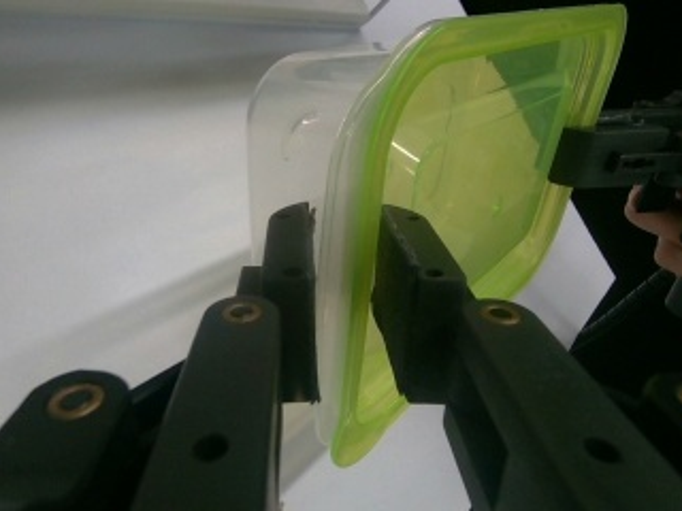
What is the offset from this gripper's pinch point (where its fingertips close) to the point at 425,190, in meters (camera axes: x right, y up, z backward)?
(0.033, 0.020, -0.067)

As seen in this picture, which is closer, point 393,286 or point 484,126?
point 393,286

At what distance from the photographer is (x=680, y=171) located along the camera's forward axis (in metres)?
0.201

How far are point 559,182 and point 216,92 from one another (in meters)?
0.175

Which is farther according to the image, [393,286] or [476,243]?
[476,243]

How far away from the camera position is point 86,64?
0.641 feet

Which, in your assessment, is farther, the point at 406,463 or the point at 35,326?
the point at 406,463

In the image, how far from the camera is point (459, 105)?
0.167 meters

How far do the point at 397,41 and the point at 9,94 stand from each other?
0.299m

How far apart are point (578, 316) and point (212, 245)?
0.365 meters

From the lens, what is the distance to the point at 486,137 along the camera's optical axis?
0.597 ft

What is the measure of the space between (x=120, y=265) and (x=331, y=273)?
0.113m

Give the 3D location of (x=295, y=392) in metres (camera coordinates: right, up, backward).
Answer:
(-0.008, -0.025, -0.084)

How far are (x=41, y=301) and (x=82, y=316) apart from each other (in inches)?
0.56

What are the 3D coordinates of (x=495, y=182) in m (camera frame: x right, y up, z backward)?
(0.064, 0.031, -0.196)

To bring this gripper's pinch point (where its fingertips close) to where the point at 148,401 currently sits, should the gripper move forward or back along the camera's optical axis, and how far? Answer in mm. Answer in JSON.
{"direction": "back", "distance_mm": 43}

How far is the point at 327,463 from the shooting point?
20.7 centimetres

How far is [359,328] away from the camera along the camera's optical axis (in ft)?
0.357

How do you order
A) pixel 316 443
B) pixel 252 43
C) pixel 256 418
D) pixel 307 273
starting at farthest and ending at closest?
pixel 252 43 > pixel 316 443 > pixel 307 273 > pixel 256 418

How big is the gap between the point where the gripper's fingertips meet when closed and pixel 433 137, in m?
0.078

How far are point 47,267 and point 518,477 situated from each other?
0.165m

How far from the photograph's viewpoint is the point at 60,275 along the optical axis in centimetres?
16.1

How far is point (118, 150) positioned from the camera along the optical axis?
19.3 centimetres

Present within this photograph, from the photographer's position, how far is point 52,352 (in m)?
0.152

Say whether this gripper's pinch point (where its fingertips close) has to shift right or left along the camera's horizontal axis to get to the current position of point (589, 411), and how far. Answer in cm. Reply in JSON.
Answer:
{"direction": "right", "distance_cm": 3.2}

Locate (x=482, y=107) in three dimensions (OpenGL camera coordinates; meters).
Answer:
(0.052, 0.055, -0.174)

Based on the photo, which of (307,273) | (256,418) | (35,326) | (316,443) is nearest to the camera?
(256,418)
